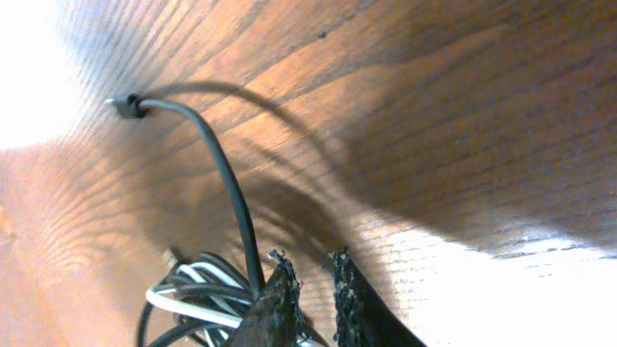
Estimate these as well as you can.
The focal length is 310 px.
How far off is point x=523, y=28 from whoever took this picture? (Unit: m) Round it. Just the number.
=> 0.07
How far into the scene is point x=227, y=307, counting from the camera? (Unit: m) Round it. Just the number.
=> 0.16
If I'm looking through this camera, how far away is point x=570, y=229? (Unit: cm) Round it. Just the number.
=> 8
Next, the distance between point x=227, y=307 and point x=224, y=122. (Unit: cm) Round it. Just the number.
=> 9
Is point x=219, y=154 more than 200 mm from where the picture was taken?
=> Nope
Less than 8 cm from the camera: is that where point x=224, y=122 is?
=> Nope
